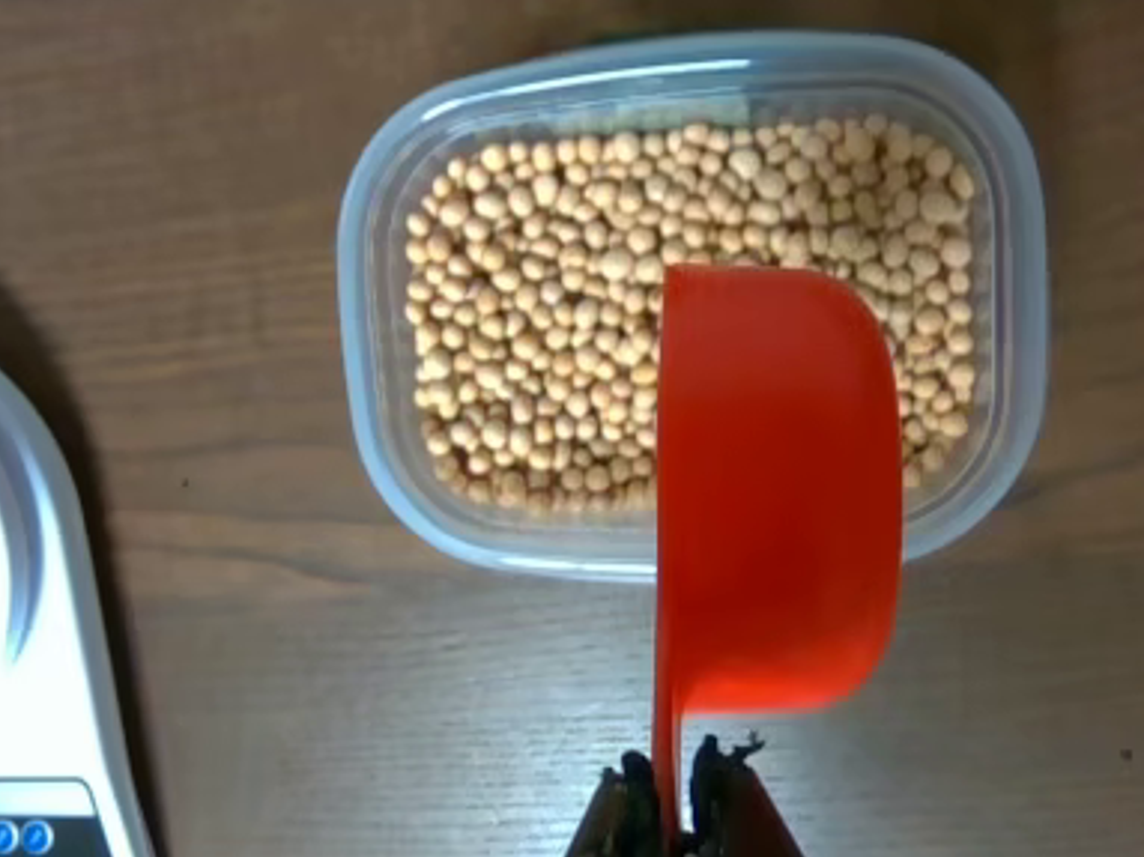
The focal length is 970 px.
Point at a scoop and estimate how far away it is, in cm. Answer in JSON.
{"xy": [781, 434], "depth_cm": 10.0}
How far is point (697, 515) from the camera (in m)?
0.098
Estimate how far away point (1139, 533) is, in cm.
27.8
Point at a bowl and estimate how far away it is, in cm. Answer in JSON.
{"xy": [748, 79], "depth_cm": 21.0}
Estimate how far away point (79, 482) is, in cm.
33.1
